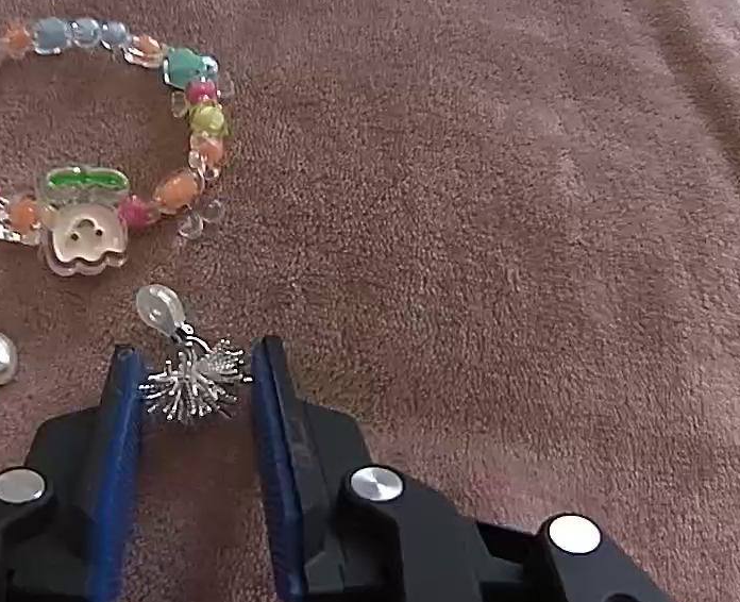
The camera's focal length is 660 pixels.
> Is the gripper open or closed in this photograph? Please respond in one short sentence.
The gripper is open.
> quick check: pixel (329, 173) or the spiky silver earring at (196, 386) closer to cam? Reply in plain English.
Between the spiky silver earring at (196, 386) and pixel (329, 173), the nearer to the camera turns out to be the spiky silver earring at (196, 386).
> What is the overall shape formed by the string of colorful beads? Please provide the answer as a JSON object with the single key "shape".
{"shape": "ring"}
> What's the camera's distance to pixel (312, 155)? Reply in plain English.
The range from the camera to pixel (312, 155) is 151 millimetres.
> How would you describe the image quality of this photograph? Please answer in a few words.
Slightly soft and grainy.
